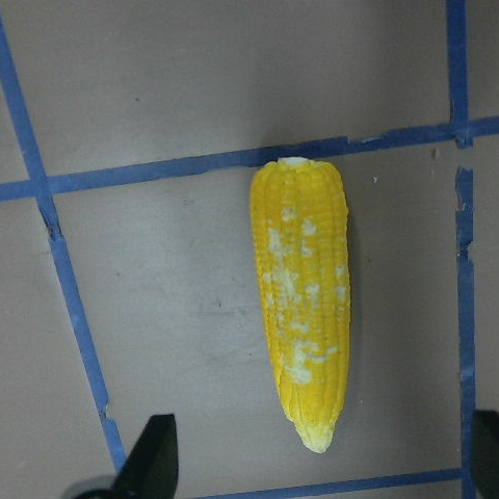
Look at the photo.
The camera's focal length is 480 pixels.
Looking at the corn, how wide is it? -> Probably around 4.7 cm.
